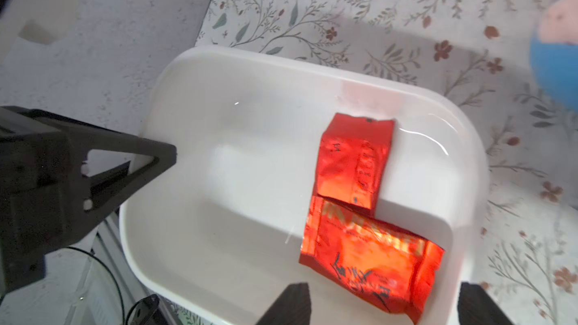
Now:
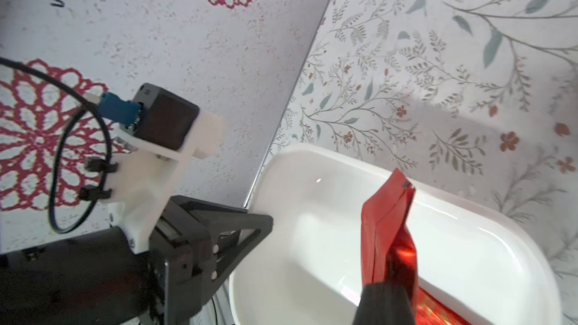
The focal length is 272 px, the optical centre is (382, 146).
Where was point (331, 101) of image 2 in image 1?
[249, 32]
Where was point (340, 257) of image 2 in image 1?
[268, 191]
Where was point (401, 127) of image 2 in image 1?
[332, 51]
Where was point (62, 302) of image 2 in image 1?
moved
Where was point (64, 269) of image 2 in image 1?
moved
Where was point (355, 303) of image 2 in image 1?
[287, 236]
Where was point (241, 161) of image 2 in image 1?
[139, 115]
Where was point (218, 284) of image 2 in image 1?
[96, 217]
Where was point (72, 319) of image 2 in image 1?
moved
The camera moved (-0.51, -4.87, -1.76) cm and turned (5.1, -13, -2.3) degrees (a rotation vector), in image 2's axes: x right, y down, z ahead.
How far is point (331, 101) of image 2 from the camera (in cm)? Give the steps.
Same point in image 1: (249, 32)
Lens distortion: small, but non-square pixels can throw off triangulation
Estimated depth ~ 42.4 cm
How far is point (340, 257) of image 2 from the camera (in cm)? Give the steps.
Same point in image 1: (268, 191)
Lens distortion: small, but non-square pixels can throw off triangulation
Estimated depth ~ 28.0 cm
